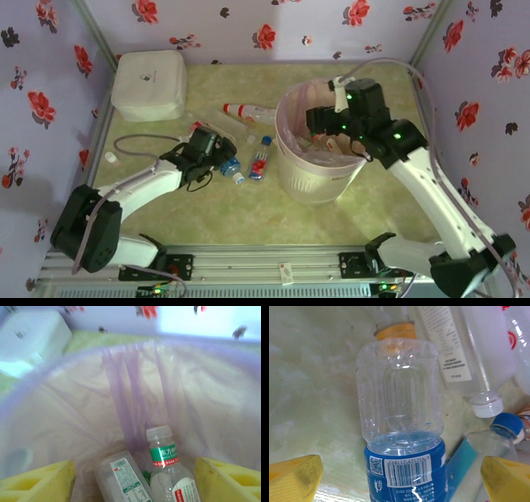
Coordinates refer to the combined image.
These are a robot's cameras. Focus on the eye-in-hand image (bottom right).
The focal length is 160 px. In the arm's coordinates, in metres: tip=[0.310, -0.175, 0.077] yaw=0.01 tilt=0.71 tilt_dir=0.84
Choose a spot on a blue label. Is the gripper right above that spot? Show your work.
Blue label: pixel (408, 474)
Going straight down, the gripper lands at: (395, 451)
Gap right in the picture ~ 0.007 m
Gap up in the picture ~ -0.015 m
Picture right, in the arm's axes = (cos(yaw), sin(yaw)) = (cos(0.01), sin(0.01)) = (1.000, 0.010)
Picture up, in the arm's axes = (-sin(yaw), cos(yaw)) = (-0.010, 1.000)
Move = gap right * picture right + gap up * picture up = 0.007 * (1.000, 0.010) + (-0.015) * (-0.010, 1.000) = (0.007, -0.015) m
New position = tip + move = (0.310, -0.175) + (0.007, -0.015) = (0.317, -0.190) m
Distance to move = sqrt(0.007**2 + (-0.015)**2) = 0.017 m
Lined up (within 0.02 m)? 0.017 < 0.02, so yes
